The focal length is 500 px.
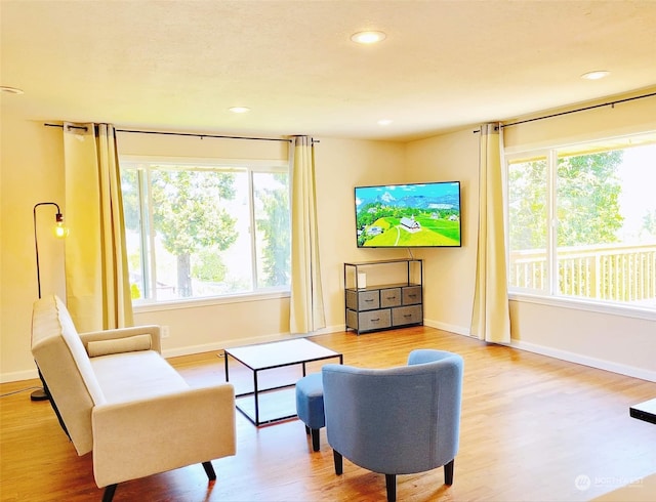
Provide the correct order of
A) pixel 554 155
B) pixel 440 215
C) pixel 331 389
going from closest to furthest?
pixel 331 389 < pixel 554 155 < pixel 440 215

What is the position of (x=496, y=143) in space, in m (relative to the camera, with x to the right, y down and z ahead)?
(1.78, -1.13, 5.30)

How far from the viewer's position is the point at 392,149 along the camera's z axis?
22.0 ft

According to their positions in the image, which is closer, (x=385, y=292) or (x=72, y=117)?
(x=72, y=117)

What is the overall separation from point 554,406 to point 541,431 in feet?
1.66

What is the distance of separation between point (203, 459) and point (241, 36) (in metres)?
2.20

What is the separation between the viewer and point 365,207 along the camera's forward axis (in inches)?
248

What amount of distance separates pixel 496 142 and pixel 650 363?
8.30 ft

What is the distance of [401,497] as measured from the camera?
250cm

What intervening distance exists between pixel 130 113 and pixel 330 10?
8.93 feet

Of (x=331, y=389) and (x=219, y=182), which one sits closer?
(x=331, y=389)

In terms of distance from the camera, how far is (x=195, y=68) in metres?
3.15

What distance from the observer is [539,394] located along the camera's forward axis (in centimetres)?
392

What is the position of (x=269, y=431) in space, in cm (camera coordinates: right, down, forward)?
(-40, 122, 339)

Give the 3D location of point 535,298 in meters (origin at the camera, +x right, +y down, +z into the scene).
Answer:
(2.12, 0.49, 5.13)

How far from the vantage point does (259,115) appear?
15.3ft

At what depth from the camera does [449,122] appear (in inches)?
210

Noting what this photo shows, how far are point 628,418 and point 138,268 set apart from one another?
179 inches

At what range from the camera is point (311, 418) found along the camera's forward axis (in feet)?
9.95

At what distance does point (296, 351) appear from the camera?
3877 millimetres

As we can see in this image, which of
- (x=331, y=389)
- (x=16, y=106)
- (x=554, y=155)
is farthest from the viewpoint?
(x=554, y=155)

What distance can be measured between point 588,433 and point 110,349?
347 cm

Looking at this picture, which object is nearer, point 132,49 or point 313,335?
point 132,49
